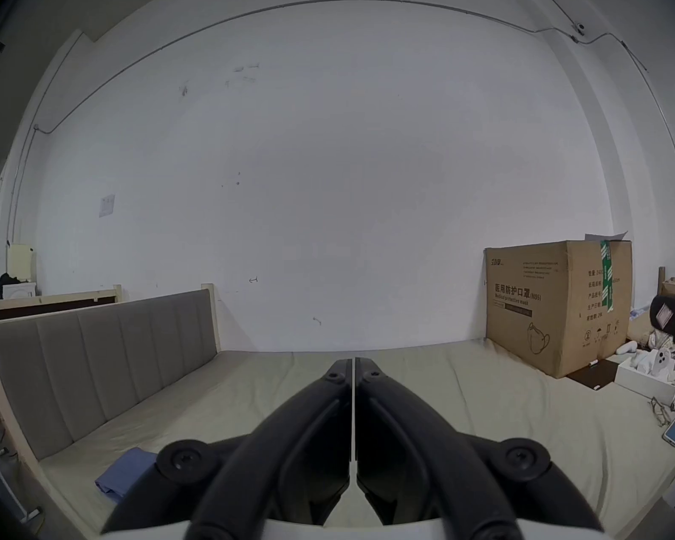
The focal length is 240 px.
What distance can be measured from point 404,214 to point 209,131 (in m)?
1.314

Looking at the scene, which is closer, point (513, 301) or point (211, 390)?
point (211, 390)

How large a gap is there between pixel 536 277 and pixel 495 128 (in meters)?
1.039

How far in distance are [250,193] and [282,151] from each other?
11.35 inches

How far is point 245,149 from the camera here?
1232 mm

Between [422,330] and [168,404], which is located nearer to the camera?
[168,404]

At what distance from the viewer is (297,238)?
4.018ft

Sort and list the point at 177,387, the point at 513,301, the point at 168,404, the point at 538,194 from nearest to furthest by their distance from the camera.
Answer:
the point at 168,404 → the point at 177,387 → the point at 513,301 → the point at 538,194

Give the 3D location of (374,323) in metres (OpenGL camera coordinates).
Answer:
(0.190, -0.278, -1.212)

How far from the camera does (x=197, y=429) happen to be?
1.705 ft

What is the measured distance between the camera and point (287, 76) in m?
1.209

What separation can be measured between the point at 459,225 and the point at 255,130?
4.247 feet

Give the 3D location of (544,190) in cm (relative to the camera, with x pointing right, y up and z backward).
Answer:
(133.8, 51.0, -112.3)

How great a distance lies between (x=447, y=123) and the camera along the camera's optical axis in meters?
1.161

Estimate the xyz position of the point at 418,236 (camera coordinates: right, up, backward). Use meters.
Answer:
(0.415, 0.174, -1.190)

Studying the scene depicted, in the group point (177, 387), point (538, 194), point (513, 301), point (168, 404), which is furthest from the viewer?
point (538, 194)

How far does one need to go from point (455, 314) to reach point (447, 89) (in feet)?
4.617

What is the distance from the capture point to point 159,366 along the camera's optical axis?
74.1cm

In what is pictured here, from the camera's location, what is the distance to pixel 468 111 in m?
1.148

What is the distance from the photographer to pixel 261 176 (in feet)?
4.034

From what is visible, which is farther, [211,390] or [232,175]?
[232,175]

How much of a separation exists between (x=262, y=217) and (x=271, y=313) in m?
0.509

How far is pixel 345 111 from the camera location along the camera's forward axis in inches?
47.05
